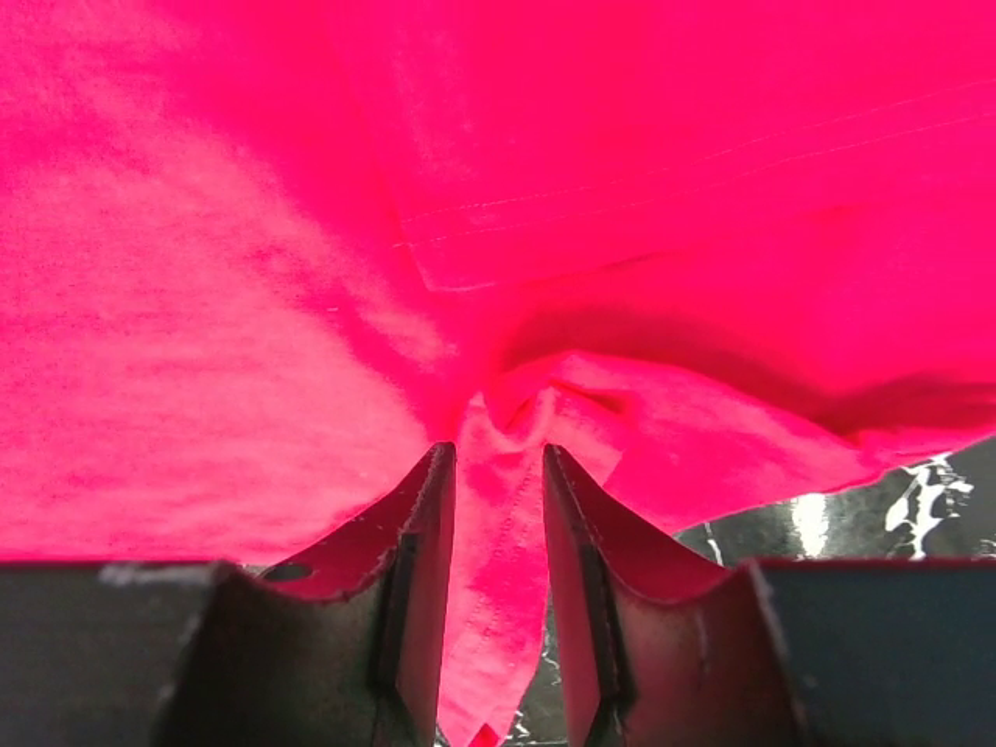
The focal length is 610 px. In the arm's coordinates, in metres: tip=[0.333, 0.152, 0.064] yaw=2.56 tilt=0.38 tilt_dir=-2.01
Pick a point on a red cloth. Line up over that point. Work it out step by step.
Red cloth: at (319, 240)
Spot straight below the gripper: (507, 368)
Offset right in the picture ≈ -0.054 m
Offset up in the picture ≈ 0.040 m
Picture right, in the arm's axes = (cos(yaw), sin(yaw)) = (cos(2.56), sin(2.56)) = (-0.836, 0.549)
Picture up, in the arm's axes = (-sin(yaw), cos(yaw)) = (-0.549, -0.836)
Move = offset right · picture right + offset up · picture up = -0.054 · (-0.836, 0.549) + 0.040 · (-0.549, -0.836) = (0.023, -0.063) m
Target = tip + move = (0.333, 0.152) + (0.023, -0.063) = (0.356, 0.089) m
Distance to move = √(0.023² + (-0.063)²) = 0.067 m
Lined up to begin with (within 0.02 m)? 0.067 ≥ 0.02, so no
